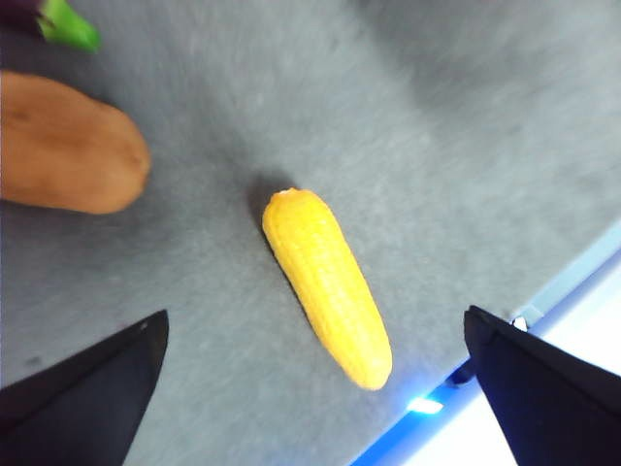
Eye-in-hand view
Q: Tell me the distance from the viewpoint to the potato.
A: ~198 mm
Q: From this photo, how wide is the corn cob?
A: ~41 mm
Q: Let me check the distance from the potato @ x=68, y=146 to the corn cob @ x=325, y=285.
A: ~147 mm
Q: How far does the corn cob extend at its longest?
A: ~135 mm
